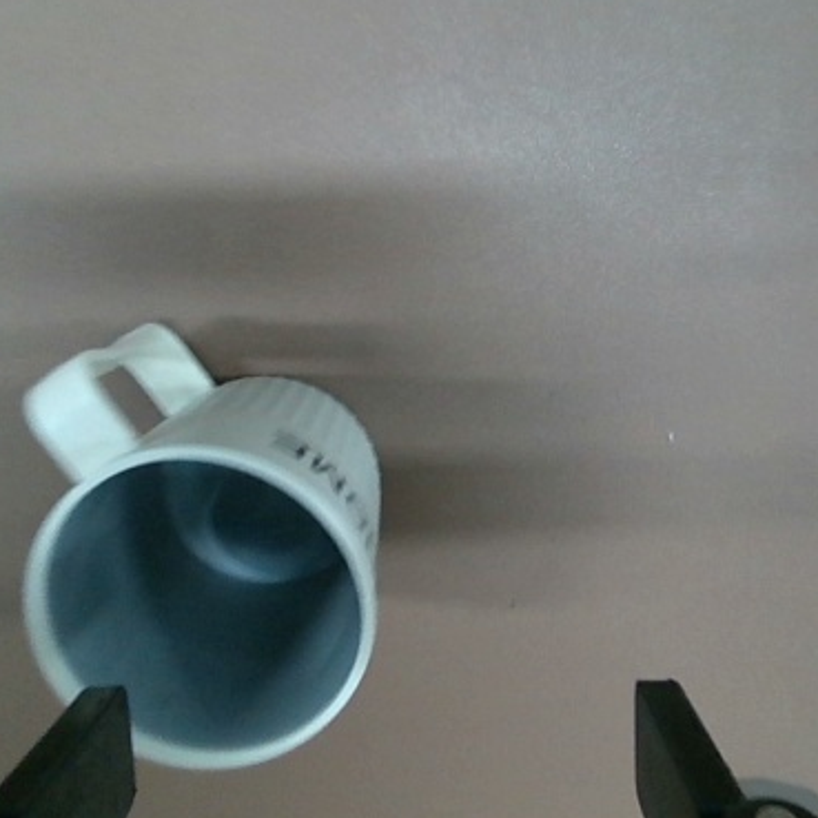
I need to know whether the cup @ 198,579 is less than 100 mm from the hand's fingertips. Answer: no
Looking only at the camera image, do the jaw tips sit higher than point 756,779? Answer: yes
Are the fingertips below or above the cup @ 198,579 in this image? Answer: below
